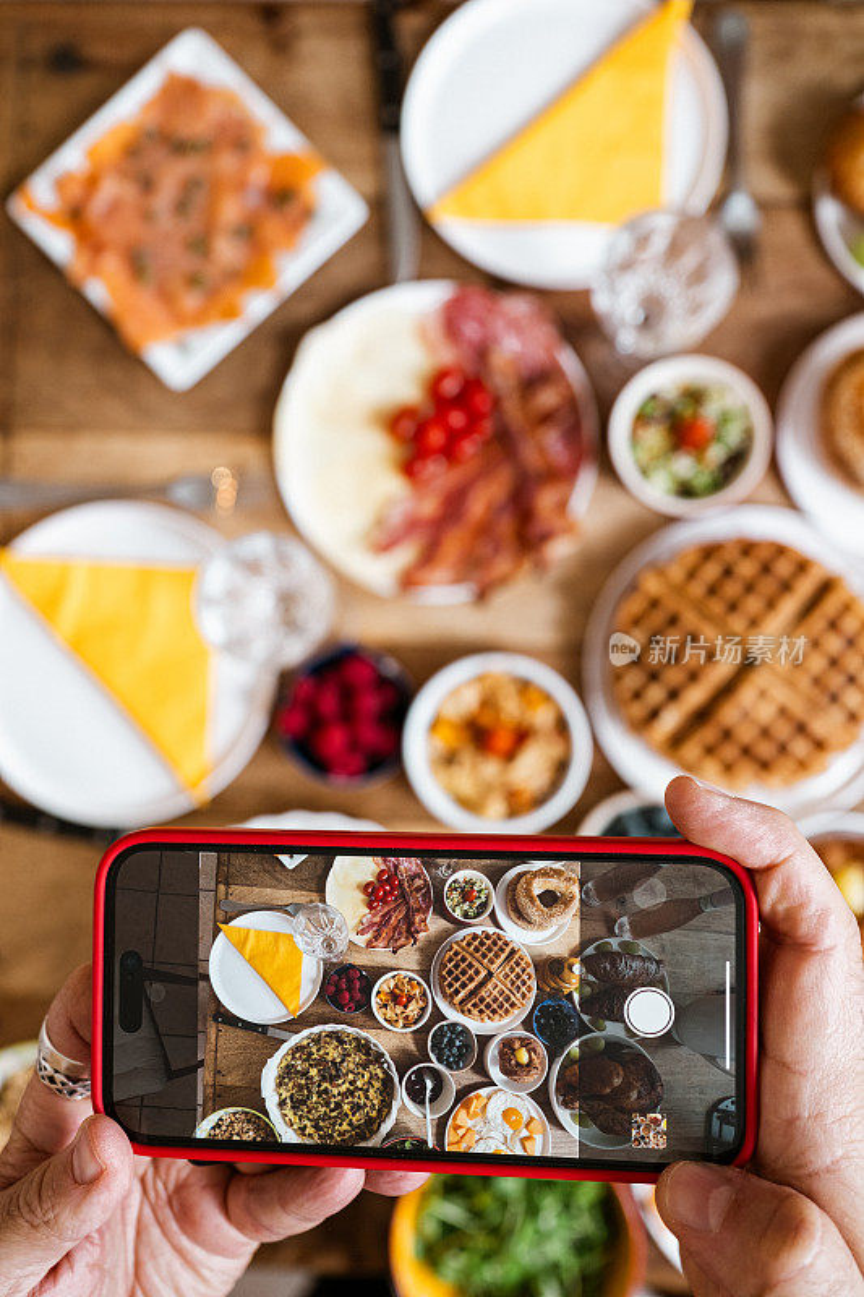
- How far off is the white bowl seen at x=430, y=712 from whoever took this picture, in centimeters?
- 103.2 centimeters
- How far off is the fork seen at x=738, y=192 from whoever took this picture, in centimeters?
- 105.9 centimeters
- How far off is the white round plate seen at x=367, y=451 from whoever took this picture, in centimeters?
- 107.8 centimeters
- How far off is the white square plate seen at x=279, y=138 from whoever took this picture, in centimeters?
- 108.5 centimeters
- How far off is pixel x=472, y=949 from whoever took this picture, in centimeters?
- 74.5 centimeters
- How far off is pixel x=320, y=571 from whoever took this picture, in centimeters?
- 107.3 centimeters
